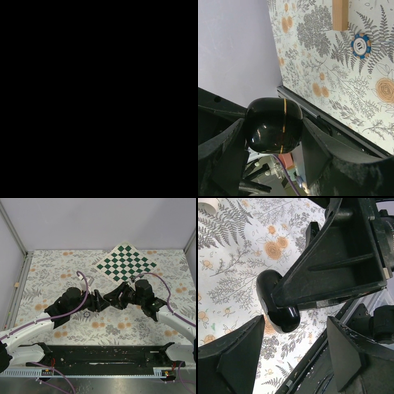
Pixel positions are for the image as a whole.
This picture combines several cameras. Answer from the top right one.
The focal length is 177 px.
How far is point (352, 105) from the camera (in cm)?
35.1
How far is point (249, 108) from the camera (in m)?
0.134
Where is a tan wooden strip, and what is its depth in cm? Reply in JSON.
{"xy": [340, 14], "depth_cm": 28.7}
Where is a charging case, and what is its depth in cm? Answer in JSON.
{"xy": [275, 124], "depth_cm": 12.9}
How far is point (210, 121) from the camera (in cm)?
20.3
